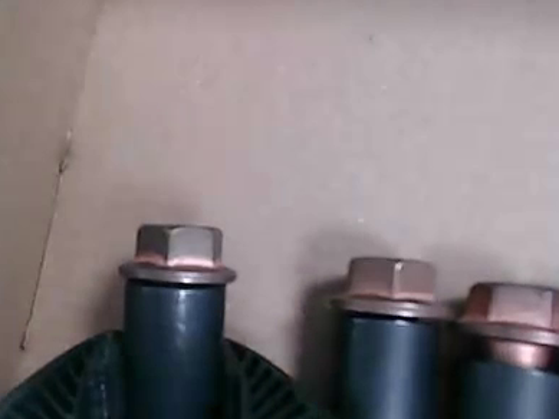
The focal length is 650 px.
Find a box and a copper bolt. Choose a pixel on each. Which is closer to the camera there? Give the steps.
Box: at (334, 98), depth ≈ 14.6 cm
Copper bolt: at (382, 286), depth ≈ 12.3 cm
Compare the depths: 12.3 < 14.6
Closer to the camera: copper bolt
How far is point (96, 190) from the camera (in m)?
0.158
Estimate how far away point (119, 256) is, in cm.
15.5
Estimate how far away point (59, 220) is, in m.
0.160
